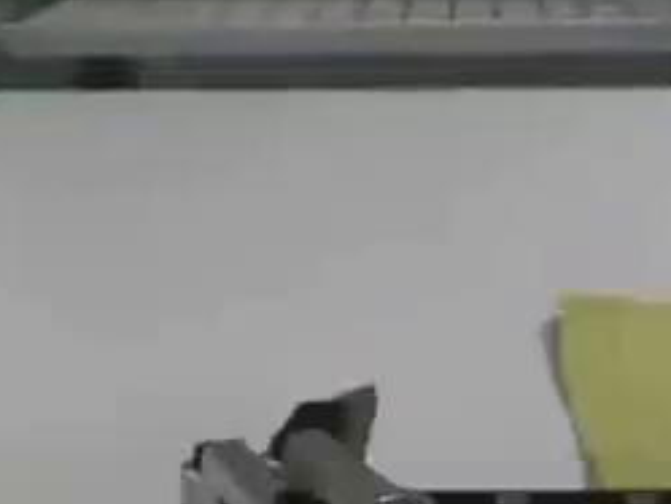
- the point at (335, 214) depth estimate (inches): 18.9
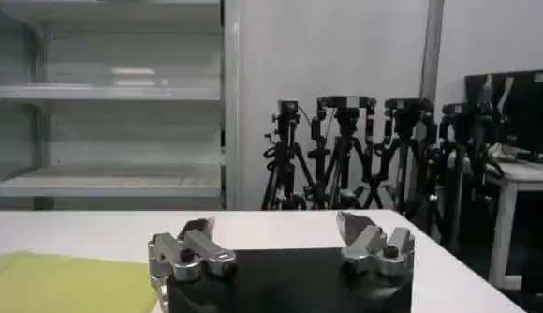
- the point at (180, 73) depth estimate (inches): 60.5
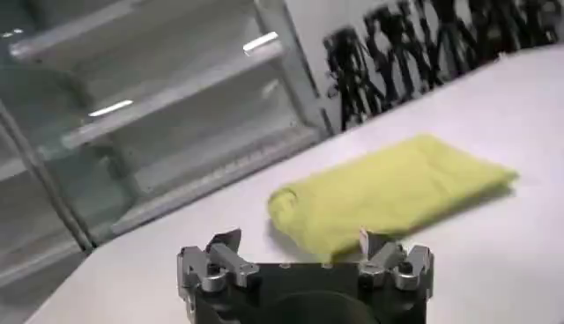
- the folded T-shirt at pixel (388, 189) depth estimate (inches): 14.4
